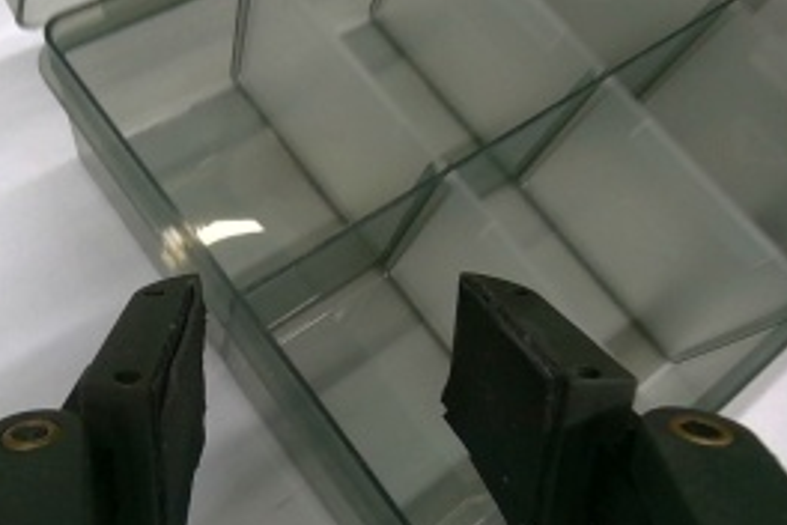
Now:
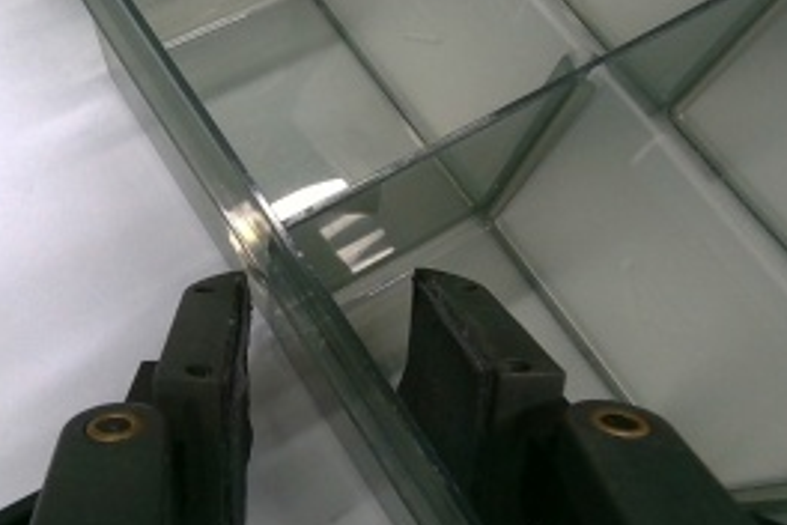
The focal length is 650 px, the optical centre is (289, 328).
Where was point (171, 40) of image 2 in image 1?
[129, 130]
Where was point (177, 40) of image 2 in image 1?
[134, 130]
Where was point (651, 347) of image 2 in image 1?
hidden
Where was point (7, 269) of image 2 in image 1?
[5, 322]
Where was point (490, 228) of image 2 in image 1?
[387, 276]
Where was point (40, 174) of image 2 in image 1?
[27, 242]
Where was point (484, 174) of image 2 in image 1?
[379, 241]
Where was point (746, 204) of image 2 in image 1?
[574, 250]
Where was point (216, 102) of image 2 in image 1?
[169, 180]
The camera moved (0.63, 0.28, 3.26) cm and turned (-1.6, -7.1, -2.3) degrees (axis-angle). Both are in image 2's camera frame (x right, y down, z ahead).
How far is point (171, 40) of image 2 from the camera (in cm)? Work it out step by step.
Match in image 1: (129, 130)
Lens distortion: small
Corrected for the turn = (129, 130) rotated by (1.6, 7.1, 2.3) degrees = (220, 110)
Shift in y = 110 - 40 = 70 px
Pixels from centre = 110 - 328 = -218 px
Depth = (focal length × move down - pixels from centre × move ahead) / shift = (650 × 0.28 - (-218) × 3.26) / 70 = (182 - (-710.68)) / 70 = 892.68 / 70 = 12.8 cm
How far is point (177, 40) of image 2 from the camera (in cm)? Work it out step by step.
Match in image 1: (134, 130)
Lens distortion: small
Corrected for the turn = (134, 130) rotated by (1.6, 7.1, 2.3) degrees = (224, 110)
Shift in y = 110 - 40 = 70 px
Pixels from centre = 110 - 328 = -218 px
Depth = (focal length × move down - pixels from centre × move ahead) / shift = (650 × 0.28 - (-218) × 3.26) / 70 = (182 - (-710.68)) / 70 = 892.68 / 70 = 12.8 cm
